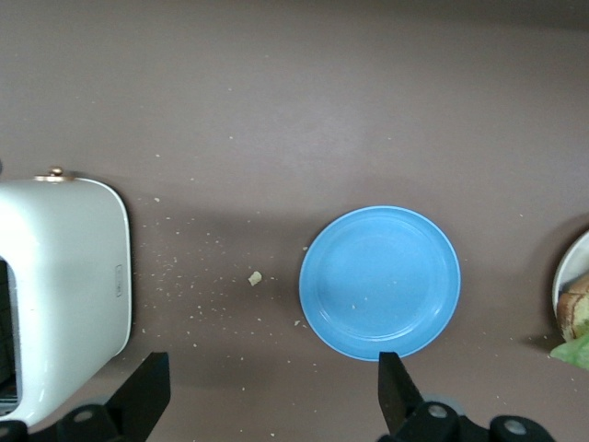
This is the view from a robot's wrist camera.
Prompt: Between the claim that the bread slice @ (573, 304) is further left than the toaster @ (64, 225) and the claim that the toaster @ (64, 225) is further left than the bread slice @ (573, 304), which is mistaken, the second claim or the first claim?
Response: The first claim

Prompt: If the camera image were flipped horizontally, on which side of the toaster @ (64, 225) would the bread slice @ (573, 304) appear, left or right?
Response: Left

